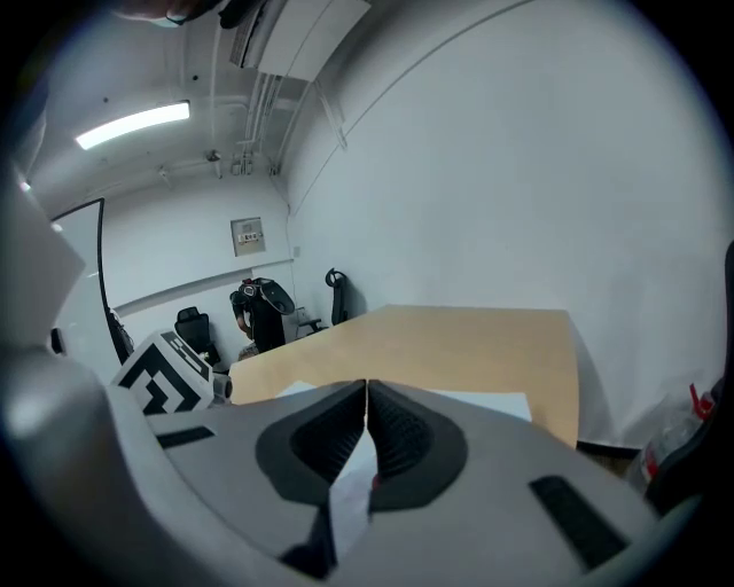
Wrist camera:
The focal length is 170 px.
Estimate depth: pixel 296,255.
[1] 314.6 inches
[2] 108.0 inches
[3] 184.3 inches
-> [2]
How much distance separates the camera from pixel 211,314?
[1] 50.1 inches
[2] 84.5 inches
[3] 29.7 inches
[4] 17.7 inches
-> [2]
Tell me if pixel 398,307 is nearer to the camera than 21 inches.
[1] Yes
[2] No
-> [2]
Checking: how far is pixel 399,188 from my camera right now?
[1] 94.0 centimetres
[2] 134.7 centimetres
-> [1]
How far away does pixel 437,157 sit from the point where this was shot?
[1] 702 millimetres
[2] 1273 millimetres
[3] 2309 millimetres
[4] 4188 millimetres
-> [1]
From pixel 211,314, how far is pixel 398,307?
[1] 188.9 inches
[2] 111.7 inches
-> [2]
